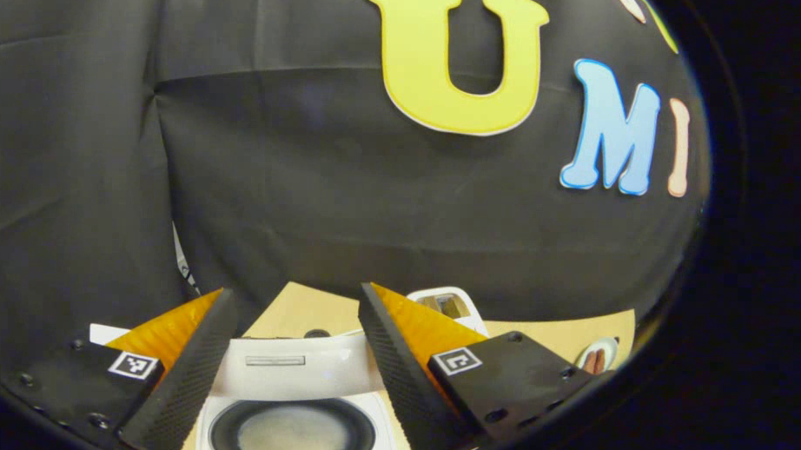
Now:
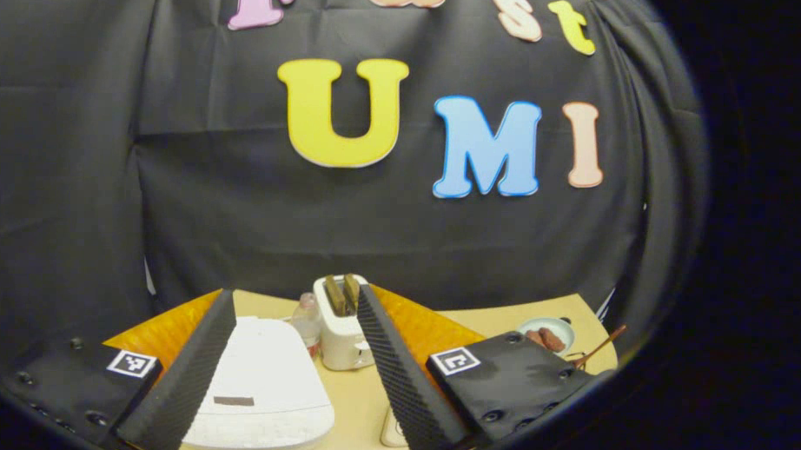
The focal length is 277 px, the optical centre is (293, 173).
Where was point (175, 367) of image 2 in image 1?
on the gripper
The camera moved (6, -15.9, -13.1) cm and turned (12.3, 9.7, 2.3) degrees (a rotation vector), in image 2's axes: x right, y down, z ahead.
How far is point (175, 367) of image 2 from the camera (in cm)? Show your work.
In image 1: it moves with the camera, so can't triangulate
Estimated depth ≈ 6.7 cm
